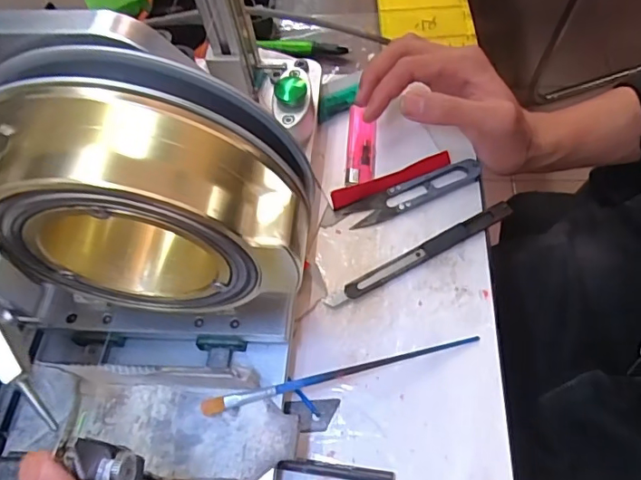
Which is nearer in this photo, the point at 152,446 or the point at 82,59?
the point at 82,59

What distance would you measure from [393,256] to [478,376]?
9.3cm

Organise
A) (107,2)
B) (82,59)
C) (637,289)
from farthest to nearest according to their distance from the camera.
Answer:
(107,2), (637,289), (82,59)

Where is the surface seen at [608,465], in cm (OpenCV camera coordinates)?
(20.4, 16.0, 35.2)

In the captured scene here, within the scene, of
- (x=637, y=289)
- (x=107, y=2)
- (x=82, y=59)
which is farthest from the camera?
(x=107, y=2)

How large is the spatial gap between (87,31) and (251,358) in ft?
0.642

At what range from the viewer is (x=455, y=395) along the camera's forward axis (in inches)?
11.76

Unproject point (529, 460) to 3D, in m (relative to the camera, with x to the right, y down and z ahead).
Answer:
(0.155, 0.164, 0.375)

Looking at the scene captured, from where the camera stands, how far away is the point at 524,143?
32.1 cm

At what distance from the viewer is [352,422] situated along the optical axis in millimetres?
298

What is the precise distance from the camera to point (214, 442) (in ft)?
0.910

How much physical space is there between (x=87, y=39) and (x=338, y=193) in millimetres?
223

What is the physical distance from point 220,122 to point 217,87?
14 millimetres

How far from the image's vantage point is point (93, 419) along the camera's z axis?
11.30 inches

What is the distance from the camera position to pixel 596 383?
1.211 ft

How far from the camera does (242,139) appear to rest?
6.46 inches

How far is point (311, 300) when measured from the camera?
33.5 cm

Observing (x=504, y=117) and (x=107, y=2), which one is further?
(x=107, y=2)

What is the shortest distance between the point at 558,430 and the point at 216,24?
384mm

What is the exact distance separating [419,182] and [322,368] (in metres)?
0.150

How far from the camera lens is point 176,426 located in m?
0.284

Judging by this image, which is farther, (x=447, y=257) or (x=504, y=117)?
(x=447, y=257)

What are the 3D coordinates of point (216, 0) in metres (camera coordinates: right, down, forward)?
(-0.068, -0.157, 0.339)
